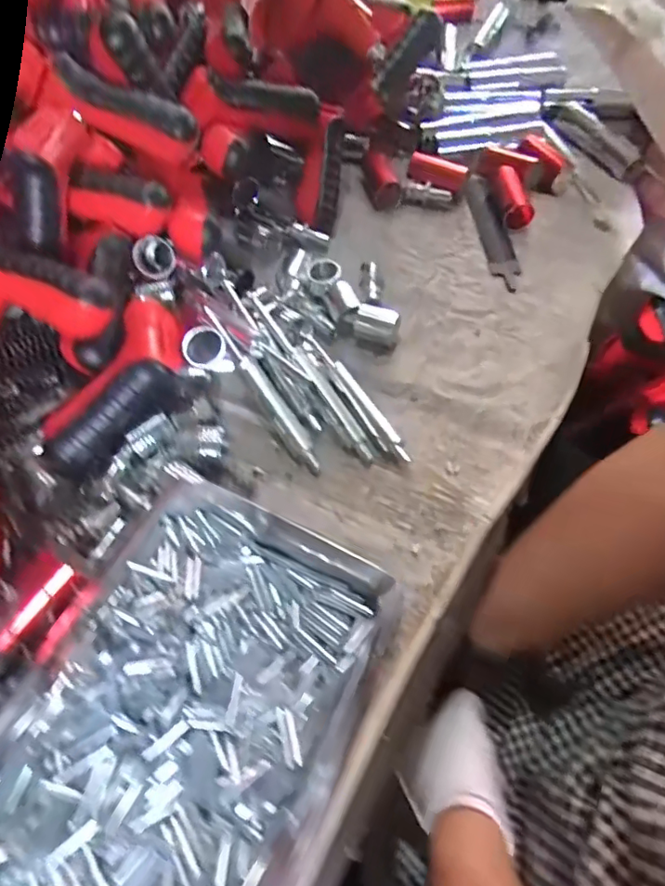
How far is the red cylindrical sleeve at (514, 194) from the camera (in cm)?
52.6
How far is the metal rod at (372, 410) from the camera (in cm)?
39.8
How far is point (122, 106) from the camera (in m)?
0.388
